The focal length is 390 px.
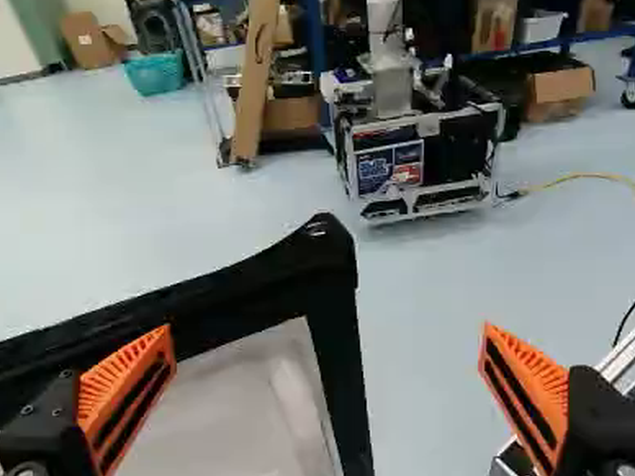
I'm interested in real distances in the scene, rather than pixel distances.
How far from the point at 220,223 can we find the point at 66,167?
1.517 meters

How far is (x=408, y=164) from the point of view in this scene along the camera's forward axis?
1.435 m

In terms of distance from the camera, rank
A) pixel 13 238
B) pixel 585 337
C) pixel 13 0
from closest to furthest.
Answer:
1. pixel 585 337
2. pixel 13 238
3. pixel 13 0

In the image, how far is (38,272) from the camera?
1.594 meters

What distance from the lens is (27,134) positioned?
3393mm

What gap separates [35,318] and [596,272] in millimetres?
1901

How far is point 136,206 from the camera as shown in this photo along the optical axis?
200.1cm

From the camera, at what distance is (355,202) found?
4.876 ft

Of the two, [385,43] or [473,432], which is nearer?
[473,432]

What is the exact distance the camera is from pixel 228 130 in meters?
2.787

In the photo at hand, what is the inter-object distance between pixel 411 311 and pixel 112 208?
161.3 cm

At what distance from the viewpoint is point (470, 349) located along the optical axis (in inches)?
41.55

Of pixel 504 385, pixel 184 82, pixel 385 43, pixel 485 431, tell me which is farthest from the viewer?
pixel 184 82

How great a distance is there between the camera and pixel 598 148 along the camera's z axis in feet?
6.226

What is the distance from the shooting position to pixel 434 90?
142.0cm

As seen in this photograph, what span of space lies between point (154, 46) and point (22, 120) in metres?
1.516

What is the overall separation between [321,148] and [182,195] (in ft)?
2.797

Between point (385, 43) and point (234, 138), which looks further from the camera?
point (234, 138)

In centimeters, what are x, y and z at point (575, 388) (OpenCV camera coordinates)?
(8.6, 5.0, 12.6)

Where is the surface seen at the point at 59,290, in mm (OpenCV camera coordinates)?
(-970, 198, 1470)

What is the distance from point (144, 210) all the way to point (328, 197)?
3.014ft

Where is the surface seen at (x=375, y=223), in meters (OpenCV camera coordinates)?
(0.231, -0.058, 1.541)
